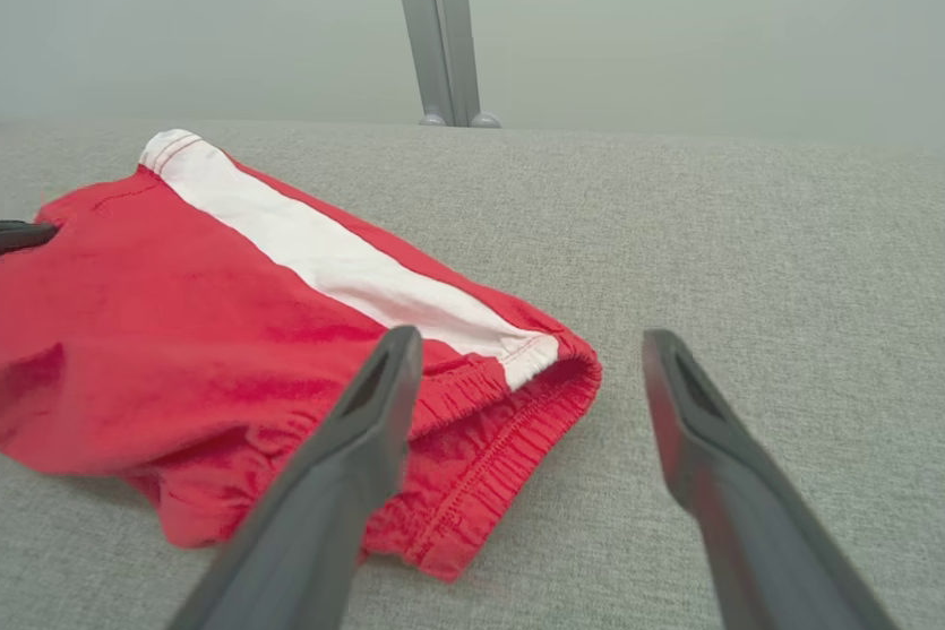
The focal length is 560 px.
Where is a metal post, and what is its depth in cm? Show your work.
Pixel: (438, 5)
Edges: (404, 15), (469, 5)
Size in the image = √((469 - 404)² + (15 - 5)²) = 66 px
Physical size ≈ 7.8 cm
Depth = focal length · physical size / size in the image = 560 · 7.8 / 66 = 66.2 cm
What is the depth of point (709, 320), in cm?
25.2
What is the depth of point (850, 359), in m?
0.234
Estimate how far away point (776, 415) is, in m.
0.215
